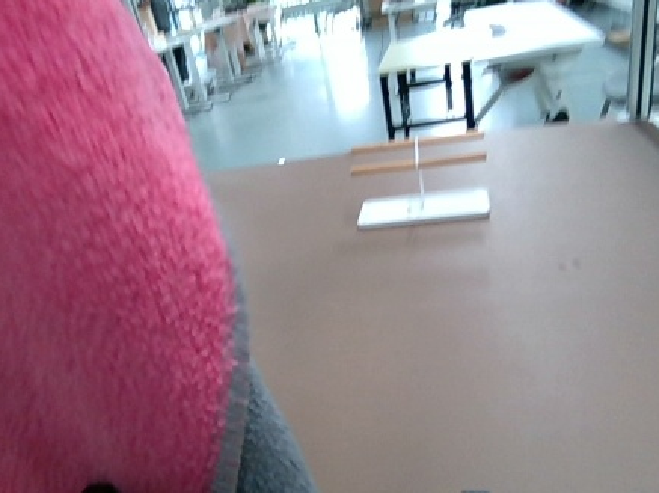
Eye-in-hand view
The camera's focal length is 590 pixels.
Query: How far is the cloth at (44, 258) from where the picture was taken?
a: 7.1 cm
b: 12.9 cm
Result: b
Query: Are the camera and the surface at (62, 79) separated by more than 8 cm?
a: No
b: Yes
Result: b
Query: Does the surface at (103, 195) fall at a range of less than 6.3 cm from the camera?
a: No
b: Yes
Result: a
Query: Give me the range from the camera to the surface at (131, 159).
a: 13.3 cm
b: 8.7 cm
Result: a
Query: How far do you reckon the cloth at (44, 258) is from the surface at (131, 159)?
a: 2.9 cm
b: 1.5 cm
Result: a
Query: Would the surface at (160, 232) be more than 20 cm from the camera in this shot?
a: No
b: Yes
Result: a
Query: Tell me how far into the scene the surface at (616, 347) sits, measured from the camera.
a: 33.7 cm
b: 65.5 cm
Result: b
